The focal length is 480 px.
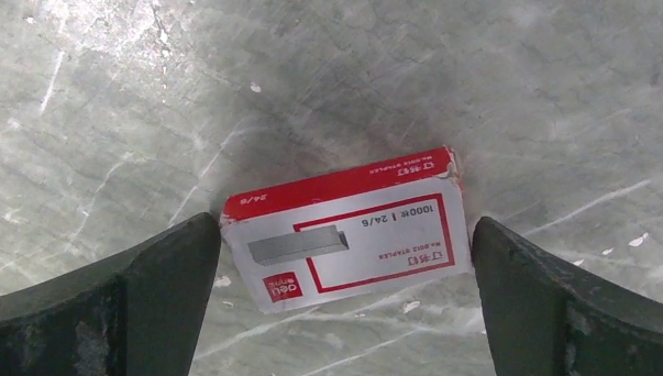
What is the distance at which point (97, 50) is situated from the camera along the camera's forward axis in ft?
0.420

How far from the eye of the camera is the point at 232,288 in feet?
0.555

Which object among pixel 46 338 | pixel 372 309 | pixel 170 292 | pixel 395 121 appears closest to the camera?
pixel 46 338

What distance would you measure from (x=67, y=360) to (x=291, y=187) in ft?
0.249

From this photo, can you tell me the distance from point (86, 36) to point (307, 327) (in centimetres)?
11.8

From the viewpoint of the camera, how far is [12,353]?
0.065 m

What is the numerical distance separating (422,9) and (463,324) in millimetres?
116

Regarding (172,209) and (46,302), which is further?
(172,209)

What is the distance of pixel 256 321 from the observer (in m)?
0.177

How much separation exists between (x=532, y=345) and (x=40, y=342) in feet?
0.279

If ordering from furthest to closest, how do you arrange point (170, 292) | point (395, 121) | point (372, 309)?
1. point (372, 309)
2. point (395, 121)
3. point (170, 292)

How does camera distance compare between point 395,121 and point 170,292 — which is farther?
point 395,121

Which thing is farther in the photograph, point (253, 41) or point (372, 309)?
point (372, 309)

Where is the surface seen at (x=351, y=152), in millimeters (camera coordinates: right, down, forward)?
(6, -11, 142)

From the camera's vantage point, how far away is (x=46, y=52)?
0.128 m

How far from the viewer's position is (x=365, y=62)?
128mm

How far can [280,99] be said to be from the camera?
0.134 meters

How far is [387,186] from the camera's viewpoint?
128 millimetres

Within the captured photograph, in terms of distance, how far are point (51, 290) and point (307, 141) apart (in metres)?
0.074

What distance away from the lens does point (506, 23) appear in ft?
0.399

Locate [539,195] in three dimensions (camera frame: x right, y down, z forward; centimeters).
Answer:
(6.7, 0.2, 14.8)

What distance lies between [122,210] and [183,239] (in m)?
0.042

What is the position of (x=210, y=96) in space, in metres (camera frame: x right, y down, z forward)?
(-0.034, -0.026, 0.134)
